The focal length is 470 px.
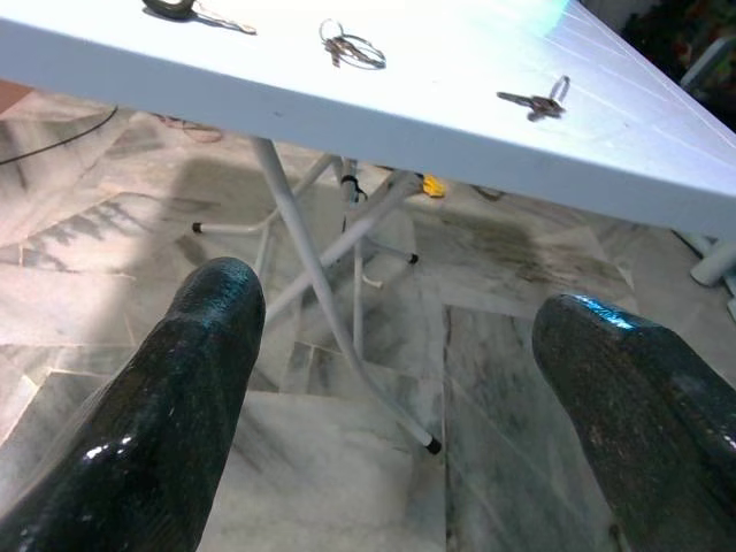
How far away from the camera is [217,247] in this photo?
3.817 ft

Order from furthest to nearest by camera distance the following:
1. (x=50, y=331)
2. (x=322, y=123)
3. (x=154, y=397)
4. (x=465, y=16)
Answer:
(x=50, y=331) → (x=465, y=16) → (x=322, y=123) → (x=154, y=397)

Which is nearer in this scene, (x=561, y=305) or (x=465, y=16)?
(x=561, y=305)

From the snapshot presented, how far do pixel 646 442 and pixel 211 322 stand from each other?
0.070 metres

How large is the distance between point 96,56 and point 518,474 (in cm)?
97.9

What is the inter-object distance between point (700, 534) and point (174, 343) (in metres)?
0.076

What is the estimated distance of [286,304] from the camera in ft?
2.557

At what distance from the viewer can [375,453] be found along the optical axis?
90.9 cm

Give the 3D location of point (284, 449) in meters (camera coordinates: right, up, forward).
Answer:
(-0.173, -0.317, 0.871)

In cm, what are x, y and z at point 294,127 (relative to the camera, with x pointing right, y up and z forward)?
(-5.5, 10.2, 31.1)

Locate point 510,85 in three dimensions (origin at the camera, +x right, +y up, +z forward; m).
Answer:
(0.114, 0.166, 0.398)

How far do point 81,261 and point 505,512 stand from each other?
1039 millimetres

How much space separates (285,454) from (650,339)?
0.876 m

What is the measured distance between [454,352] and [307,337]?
14.03 inches

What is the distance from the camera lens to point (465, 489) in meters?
0.910

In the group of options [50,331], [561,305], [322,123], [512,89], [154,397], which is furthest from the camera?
[50,331]

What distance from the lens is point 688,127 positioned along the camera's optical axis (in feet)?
1.469

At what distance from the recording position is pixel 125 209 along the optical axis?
117.2 centimetres

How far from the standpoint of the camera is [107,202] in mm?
1175

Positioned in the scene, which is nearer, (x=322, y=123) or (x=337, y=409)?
(x=322, y=123)

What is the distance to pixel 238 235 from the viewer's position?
1.214m

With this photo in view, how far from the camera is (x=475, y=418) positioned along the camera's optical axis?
102.1 cm

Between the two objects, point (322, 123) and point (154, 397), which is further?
point (322, 123)
